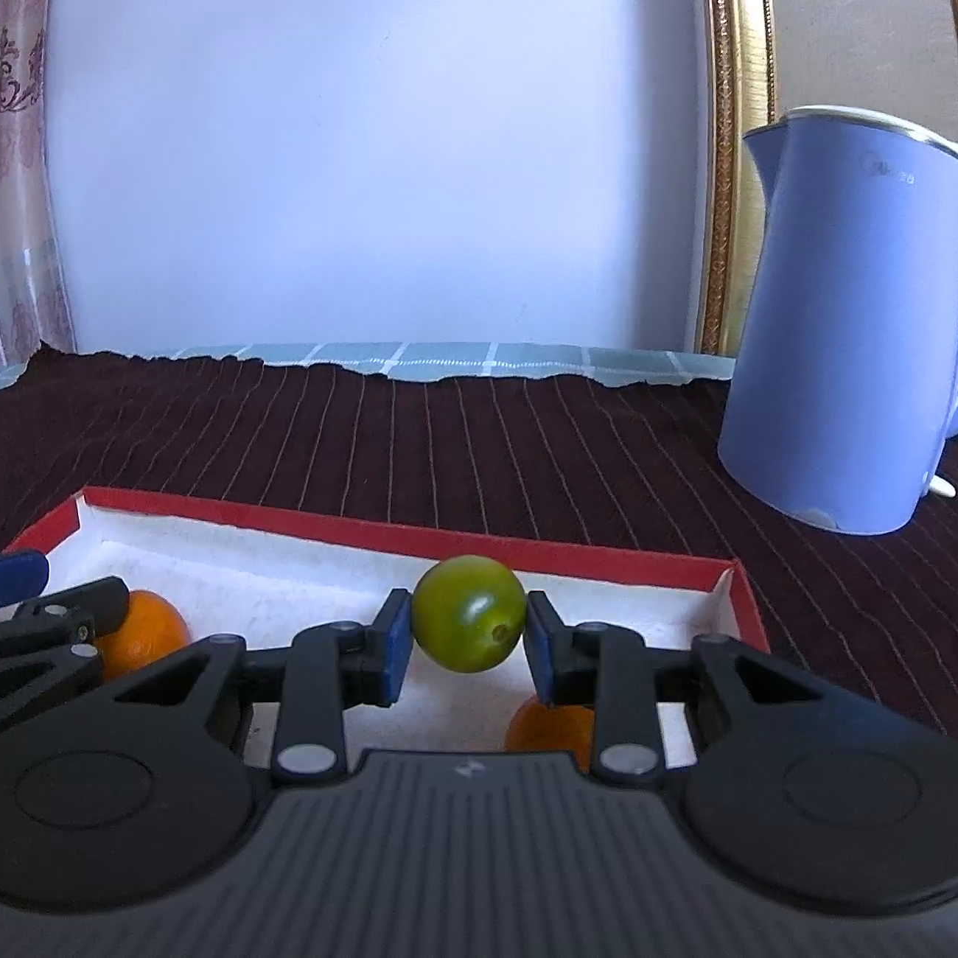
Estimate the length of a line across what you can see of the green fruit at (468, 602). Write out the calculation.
True span ≈ 3.0 cm
Edge pixels: (468, 555), (468, 672)
Span in the image = 672 − 555 = 117 px
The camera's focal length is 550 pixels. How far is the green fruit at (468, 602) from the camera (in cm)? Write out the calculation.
Distance from the camera = focal length × true span / span in the image = 550 × 3.0 / 117 = 14.1 cm
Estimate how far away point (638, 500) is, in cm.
29.7
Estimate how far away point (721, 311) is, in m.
0.57
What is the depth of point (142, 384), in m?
0.47
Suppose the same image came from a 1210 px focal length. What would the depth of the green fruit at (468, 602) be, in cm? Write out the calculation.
Distance from the camera = focal length × true span / span in the image = 1210 × 3.0 / 117 = 31.0 cm
